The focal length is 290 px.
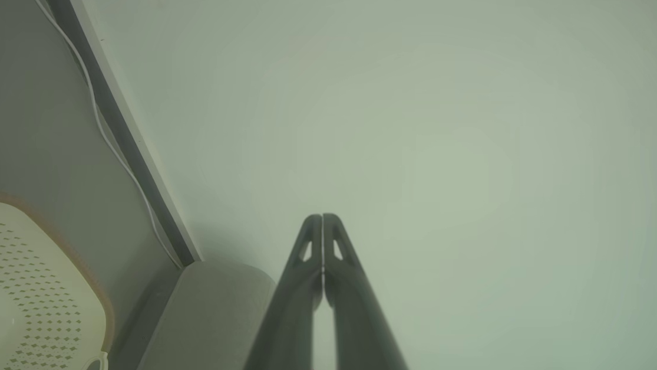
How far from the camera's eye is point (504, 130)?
2.116 ft

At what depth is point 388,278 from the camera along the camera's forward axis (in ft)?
3.002

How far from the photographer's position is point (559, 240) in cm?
79.0

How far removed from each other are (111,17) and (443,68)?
2.186ft

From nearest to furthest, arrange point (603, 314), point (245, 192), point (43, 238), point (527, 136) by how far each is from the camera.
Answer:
point (43, 238) < point (527, 136) < point (245, 192) < point (603, 314)

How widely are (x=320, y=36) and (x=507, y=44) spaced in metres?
0.360

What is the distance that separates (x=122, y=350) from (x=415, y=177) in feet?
2.556

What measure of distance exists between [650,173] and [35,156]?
133.0cm

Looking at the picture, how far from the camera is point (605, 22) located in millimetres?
524

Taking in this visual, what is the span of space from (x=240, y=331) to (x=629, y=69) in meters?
0.969

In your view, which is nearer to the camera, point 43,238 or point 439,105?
point 43,238

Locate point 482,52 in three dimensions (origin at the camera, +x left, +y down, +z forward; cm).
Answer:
(-30.2, -25.9, 56.6)

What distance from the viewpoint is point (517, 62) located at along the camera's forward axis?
57.2 cm

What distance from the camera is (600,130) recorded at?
0.629m

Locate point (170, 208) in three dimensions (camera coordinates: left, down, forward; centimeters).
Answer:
(43.8, 6.6, 79.0)

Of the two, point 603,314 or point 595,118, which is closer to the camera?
point 595,118

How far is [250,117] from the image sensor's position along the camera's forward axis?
2.155 ft

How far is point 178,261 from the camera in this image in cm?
88.9

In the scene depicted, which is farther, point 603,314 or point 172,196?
point 603,314

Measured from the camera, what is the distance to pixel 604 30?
1.745ft

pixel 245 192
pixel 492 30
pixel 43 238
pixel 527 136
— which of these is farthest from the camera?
pixel 245 192

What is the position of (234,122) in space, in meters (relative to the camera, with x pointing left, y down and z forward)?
(0.214, -0.143, 0.665)

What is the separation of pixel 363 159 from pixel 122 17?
575mm
